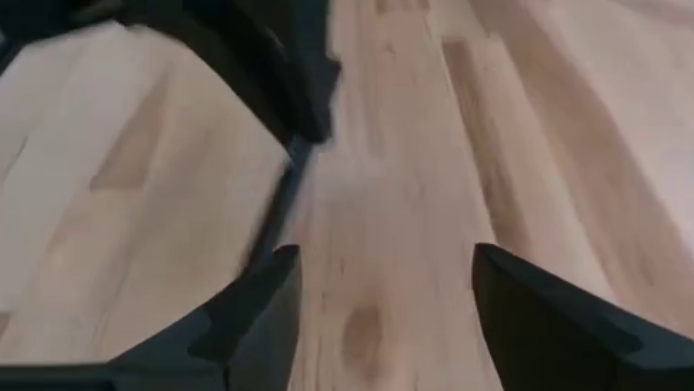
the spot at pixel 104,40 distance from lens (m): 0.35
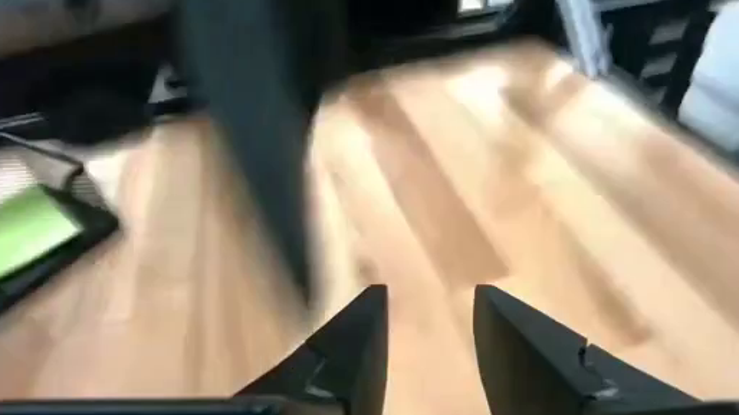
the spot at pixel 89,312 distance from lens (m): 0.28
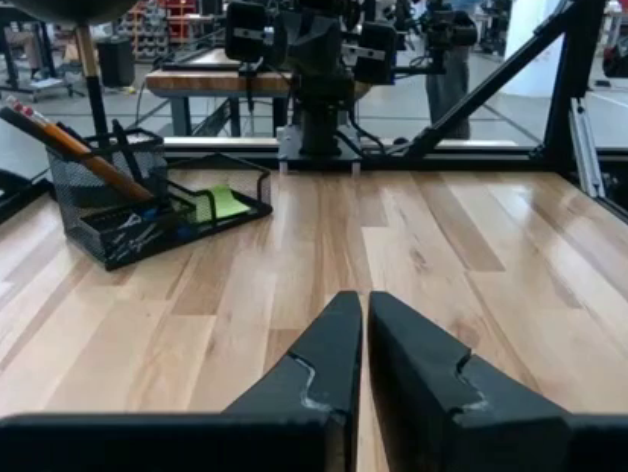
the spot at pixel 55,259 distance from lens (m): 0.50
